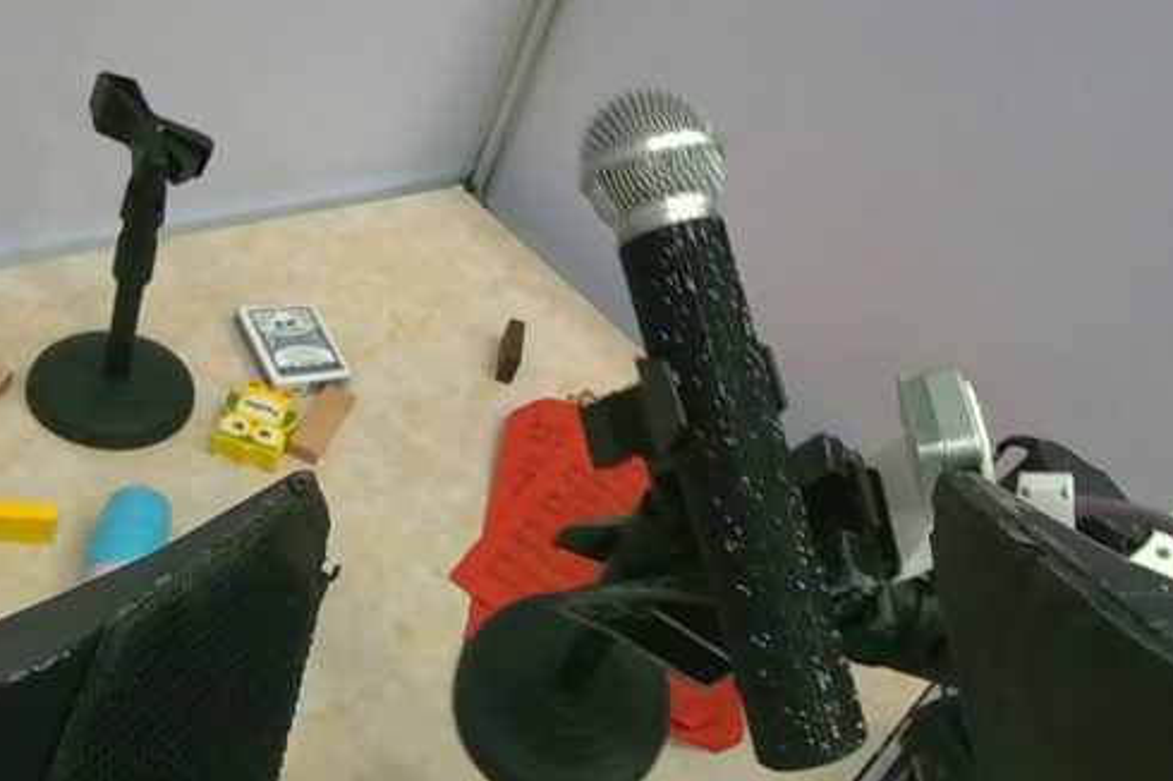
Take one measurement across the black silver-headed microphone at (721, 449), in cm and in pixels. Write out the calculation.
Actual span ≈ 23.2 cm
Edges: (633, 92), (801, 768)
Span in pixels = √((801 − 633)² + (768 − 92)²) = 697 px
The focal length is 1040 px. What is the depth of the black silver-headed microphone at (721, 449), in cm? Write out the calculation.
Depth = focal length × actual span ÷ span in pixels = 1040 × 23.2 ÷ 697 = 34.6 cm
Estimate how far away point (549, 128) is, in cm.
114.6
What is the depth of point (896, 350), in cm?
96.1
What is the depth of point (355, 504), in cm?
75.9
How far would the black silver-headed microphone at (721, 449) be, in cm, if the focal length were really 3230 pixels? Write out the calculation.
Depth = focal length × actual span ÷ span in pixels = 3230 × 23.2 ÷ 697 = 107.5 cm
